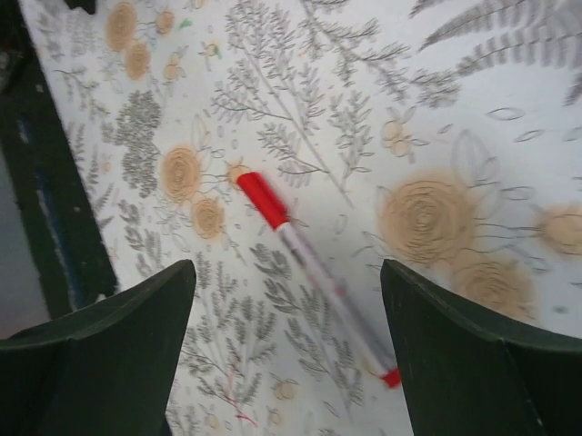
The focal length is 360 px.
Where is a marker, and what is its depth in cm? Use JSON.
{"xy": [259, 193], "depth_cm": 20.8}
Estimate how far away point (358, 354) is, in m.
0.187
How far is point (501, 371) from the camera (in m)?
0.065
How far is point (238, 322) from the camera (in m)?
0.230
